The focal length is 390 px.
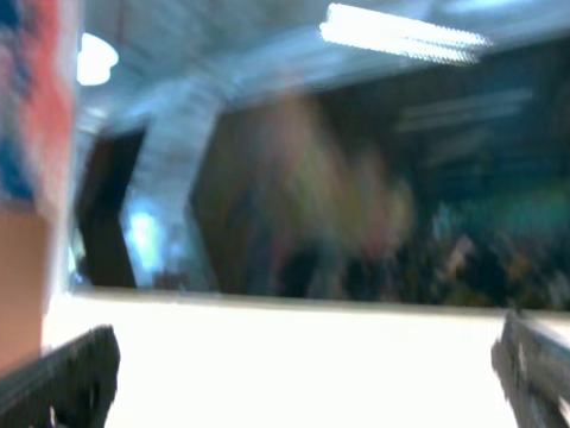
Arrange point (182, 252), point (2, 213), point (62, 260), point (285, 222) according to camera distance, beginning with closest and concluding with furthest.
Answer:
point (285, 222) < point (182, 252) < point (2, 213) < point (62, 260)

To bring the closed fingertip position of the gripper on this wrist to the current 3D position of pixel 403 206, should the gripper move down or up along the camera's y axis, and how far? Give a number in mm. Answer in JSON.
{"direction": "up", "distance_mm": 48}

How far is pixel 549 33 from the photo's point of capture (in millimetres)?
613

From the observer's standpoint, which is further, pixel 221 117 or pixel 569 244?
pixel 221 117

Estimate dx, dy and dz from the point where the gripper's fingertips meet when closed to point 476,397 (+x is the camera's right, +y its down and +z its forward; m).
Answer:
(0.272, 0.229, 0.444)

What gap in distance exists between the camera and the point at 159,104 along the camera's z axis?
1.01 metres

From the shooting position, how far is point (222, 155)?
89.3 centimetres

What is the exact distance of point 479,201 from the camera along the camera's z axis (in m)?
0.64

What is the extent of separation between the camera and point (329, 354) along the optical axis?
652 mm

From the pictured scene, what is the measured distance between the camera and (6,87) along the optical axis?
1.08 m

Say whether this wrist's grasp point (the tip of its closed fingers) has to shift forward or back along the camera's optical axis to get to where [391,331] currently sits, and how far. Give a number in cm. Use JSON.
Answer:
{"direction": "forward", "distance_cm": 51.5}

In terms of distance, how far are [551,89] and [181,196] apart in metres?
0.77

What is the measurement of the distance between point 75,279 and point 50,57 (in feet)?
2.03

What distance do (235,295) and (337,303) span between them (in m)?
0.23

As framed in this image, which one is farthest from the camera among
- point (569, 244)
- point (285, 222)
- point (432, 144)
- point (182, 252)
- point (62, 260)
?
point (62, 260)

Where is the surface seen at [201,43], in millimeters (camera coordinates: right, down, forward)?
(-208, -426, 966)

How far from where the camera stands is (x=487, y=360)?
1.766 ft

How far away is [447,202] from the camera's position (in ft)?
2.16

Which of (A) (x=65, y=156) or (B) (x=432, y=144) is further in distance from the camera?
(A) (x=65, y=156)

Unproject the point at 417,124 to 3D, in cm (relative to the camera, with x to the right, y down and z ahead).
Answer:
(24.6, -16.6, 70.1)

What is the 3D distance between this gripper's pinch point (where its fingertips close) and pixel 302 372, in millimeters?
626

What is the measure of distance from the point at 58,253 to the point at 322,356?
0.82 metres

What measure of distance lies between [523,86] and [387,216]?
1.033 feet

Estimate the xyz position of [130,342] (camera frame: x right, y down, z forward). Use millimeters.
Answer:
(-347, 290, 879)

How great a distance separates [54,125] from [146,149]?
1.025 ft

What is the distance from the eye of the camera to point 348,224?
73.0cm

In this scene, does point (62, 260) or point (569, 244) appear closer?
point (569, 244)
